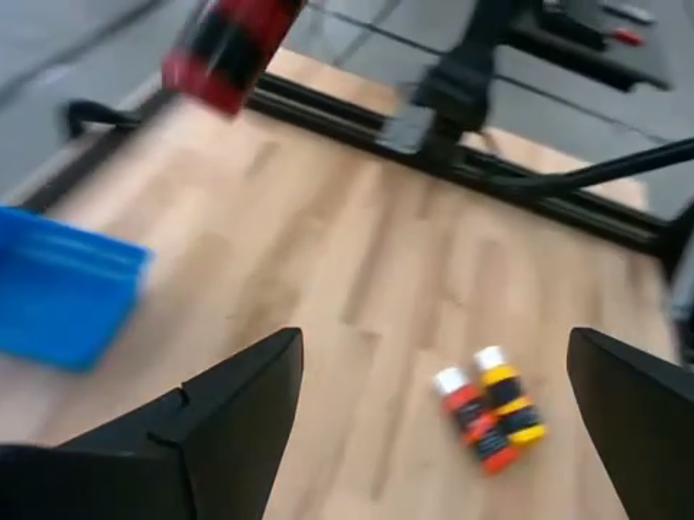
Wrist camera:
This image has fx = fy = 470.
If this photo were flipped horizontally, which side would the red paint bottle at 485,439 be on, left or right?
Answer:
left
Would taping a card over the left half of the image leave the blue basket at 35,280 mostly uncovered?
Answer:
no
